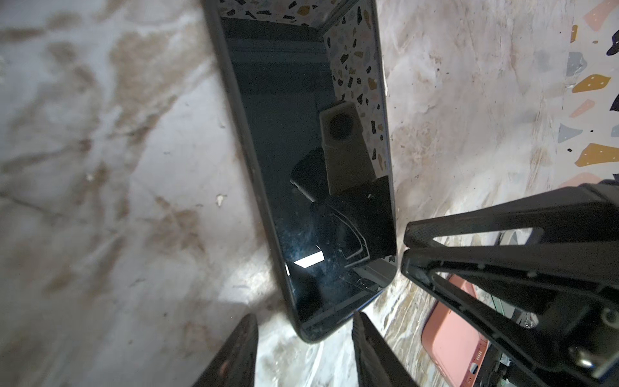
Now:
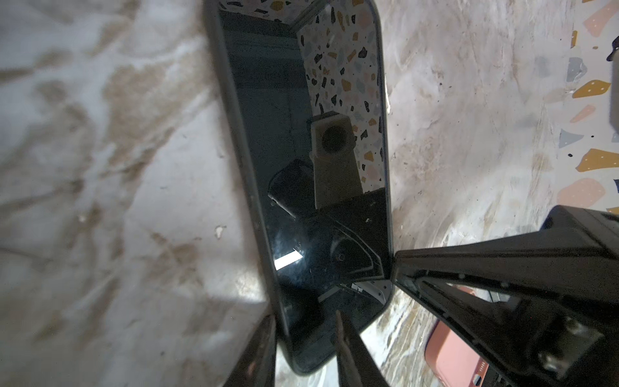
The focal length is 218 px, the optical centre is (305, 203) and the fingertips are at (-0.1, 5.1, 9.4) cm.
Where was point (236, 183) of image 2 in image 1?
[237, 154]
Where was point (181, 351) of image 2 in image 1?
[183, 314]
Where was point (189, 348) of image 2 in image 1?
[191, 312]
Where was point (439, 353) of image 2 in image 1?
[435, 337]
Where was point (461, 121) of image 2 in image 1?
[458, 108]
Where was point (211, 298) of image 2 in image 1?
[212, 264]
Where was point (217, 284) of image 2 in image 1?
[217, 251]
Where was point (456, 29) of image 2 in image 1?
[454, 15]
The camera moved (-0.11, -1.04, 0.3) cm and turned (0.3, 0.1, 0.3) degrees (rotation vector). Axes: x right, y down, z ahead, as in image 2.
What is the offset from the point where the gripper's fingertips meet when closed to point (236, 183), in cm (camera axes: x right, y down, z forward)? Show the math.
Same point in image 1: (237, 154)
Lens distortion: small
Corrected for the turn = (237, 154) rotated by (-0.3, -0.1, -0.3) degrees = (236, 156)
Disparity in y = 156 - 183 = -27 px
Pixels from centre = 156 - 203 = -47 px
Depth = (focal length · move down - pixels from centre · move ahead) / disparity = (218 · (-1.04) - (-47) · 0.3) / (-27) = (-226.72 - (-14.1)) / (-27) = -212.62 / (-27) = 7.9 cm
Right of the camera = (x - centre x) · depth / focal length = (236 - 305) · 7.9 / 218 = -2.5 cm
Down from the camera = (y - centre y) · depth / focal length = (183 - 203) · 7.9 / 218 = -0.7 cm
From the fingertips = (right, down, depth) - fingertips = (-2.5, -0.7, 7.9) - (-0.1, 5.1, 9.4) = (-2.4, -5.8, -1.5) cm
Would the fingertips close on that exact spot? no
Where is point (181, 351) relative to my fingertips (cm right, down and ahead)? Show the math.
Same point in image 1: (183, 314)
Lens distortion: small
Corrected for the turn = (183, 314) rotated by (-0.3, -0.1, -0.3) degrees = (183, 316)
Disparity in y = 316 - 351 = -35 px
Pixels from centre = 316 - 203 = 113 px
Depth = (focal length · move down - pixels from centre · move ahead) / disparity = (218 · (-1.04) - 113 · 0.3) / (-35) = (-226.72 - 33.9) / (-35) = -260.62 / (-35) = 7.4 cm
Right of the camera ≈ -4.2 cm
Down from the camera ≈ 4.7 cm
From the fingertips = (right, down, depth) - fingertips = (-4.2, 4.7, 7.4) - (-0.1, 5.1, 9.4) = (-4.1, -0.4, -2.0) cm
Would the fingertips close on that exact spot? maybe
